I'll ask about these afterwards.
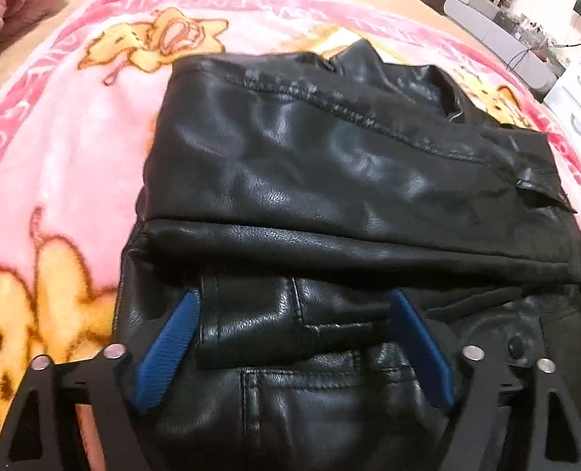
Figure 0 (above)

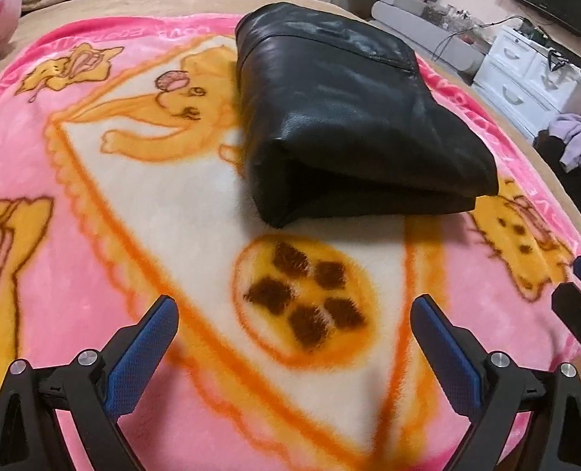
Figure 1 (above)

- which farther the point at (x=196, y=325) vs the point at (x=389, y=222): The point at (x=389, y=222).
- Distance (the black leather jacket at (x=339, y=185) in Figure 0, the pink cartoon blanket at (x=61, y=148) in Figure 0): 21 centimetres.
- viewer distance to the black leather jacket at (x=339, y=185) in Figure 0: 14 centimetres.
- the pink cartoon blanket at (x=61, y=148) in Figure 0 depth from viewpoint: 16 centimetres.
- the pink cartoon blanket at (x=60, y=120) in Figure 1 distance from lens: 22 centimetres.
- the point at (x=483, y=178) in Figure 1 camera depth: 18 centimetres.
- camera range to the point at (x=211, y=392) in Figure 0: 10 centimetres.
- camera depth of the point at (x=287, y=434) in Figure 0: 10 centimetres.
